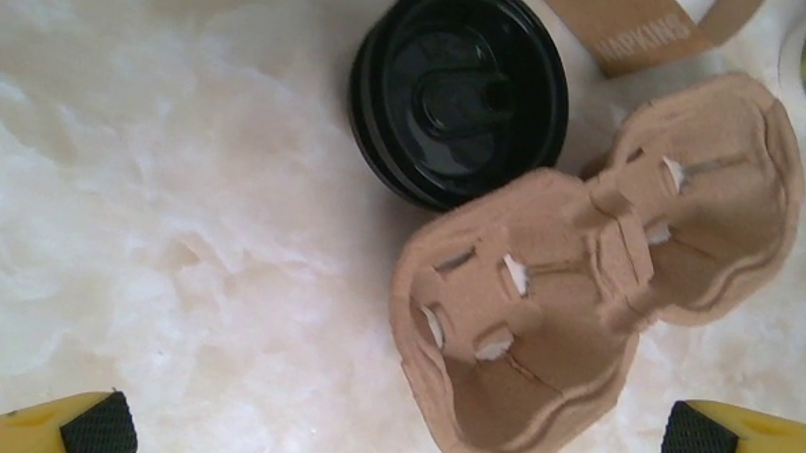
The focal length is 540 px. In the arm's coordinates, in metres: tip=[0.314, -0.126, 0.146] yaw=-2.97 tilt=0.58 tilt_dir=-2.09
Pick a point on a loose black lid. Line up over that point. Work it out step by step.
Loose black lid: at (459, 91)
Going straight down, the gripper lands at: (269, 304)
Offset right in the image ≈ 0.073 m
Offset up in the image ≈ 0.087 m
Image right, in the arm's axes = (cos(yaw), sin(yaw)) = (cos(-2.97), sin(-2.97)) = (-0.985, -0.171)
Image up, in the arm's axes = (-sin(yaw), cos(yaw)) = (0.171, -0.985)
Move = offset right * image right + offset up * image up = 0.073 * (-0.985, -0.171) + 0.087 * (0.171, -0.985) = (-0.057, -0.098) m
Target = tip + move = (0.314, -0.126) + (-0.057, -0.098) = (0.257, -0.224) m
Distance to move = sqrt((-0.057)^2 + (-0.098)^2) = 0.113 m
Lined up before moving (within 0.02 m)? 0.113 >= 0.02, so no
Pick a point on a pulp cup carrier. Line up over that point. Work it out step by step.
Pulp cup carrier: at (555, 320)
Going straight down, the gripper lands at: (269, 304)
Offset right in the image ≈ 0.129 m
Offset up in the image ≈ -0.012 m
Image right, in the arm's axes = (cos(yaw), sin(yaw)) = (cos(-2.97), sin(-2.97)) = (-0.985, -0.171)
Image up, in the arm's axes = (-sin(yaw), cos(yaw)) = (0.171, -0.985)
Move = offset right * image right + offset up * image up = 0.129 * (-0.985, -0.171) + (-0.012) * (0.171, -0.985) = (-0.129, -0.010) m
Target = tip + move = (0.314, -0.126) + (-0.129, -0.010) = (0.185, -0.136) m
Distance to move = sqrt((-0.129)^2 + (-0.010)^2) = 0.129 m
Lined up before moving (within 0.02 m)? 0.129 >= 0.02, so no
